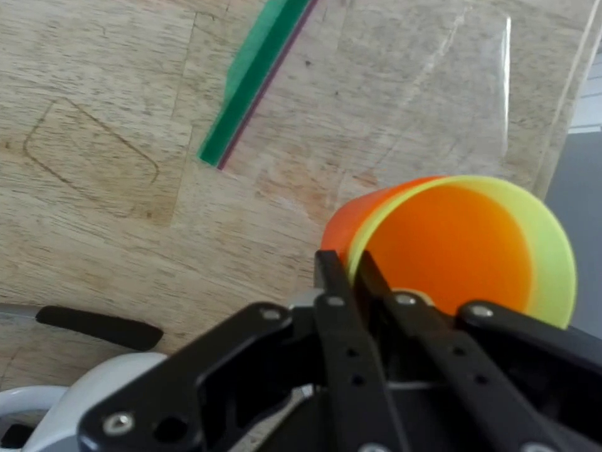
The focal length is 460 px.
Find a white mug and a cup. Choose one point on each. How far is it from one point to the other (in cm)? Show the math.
White mug: pixel (66, 402), depth ≈ 21.6 cm
Cup: pixel (464, 240), depth ≈ 20.1 cm
Difference in the image plane ≈ 19.6 cm
Depth difference = 21.6 − 20.1 = 1.5 cm
Total distance = √(difference in the image plane² + depth difference²) = √(19.6² + 1.5²) = 19.7 cm
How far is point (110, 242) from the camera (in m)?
0.282
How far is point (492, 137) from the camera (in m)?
0.296
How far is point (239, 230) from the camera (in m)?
0.289
